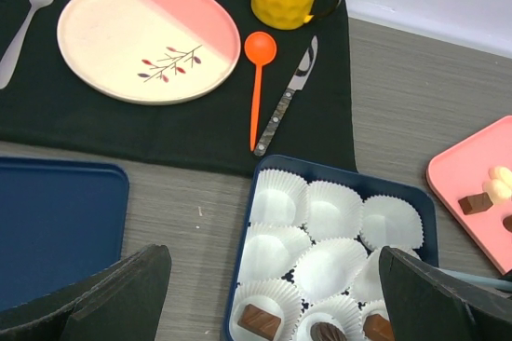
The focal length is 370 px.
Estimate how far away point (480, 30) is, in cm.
60.5
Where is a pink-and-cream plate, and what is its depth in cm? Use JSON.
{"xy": [146, 41], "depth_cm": 43.6}
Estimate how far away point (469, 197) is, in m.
0.43
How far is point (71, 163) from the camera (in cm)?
35.7
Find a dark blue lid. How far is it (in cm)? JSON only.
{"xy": [39, 218], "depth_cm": 33.3}
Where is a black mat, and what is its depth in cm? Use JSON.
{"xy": [169, 125], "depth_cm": 39.5}
